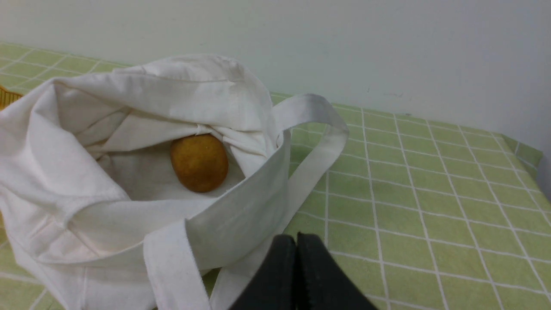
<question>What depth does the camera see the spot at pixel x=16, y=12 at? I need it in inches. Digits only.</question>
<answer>21.4</answer>
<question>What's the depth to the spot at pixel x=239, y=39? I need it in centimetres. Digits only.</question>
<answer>54.6</answer>
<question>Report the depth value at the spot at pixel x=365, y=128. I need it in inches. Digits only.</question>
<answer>21.2</answer>
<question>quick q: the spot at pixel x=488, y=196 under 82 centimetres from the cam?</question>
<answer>Yes</answer>
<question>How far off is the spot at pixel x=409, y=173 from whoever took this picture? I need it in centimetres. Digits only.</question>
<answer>46.2</answer>
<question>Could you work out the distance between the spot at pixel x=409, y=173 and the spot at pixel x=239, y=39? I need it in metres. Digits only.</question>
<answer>0.292</answer>
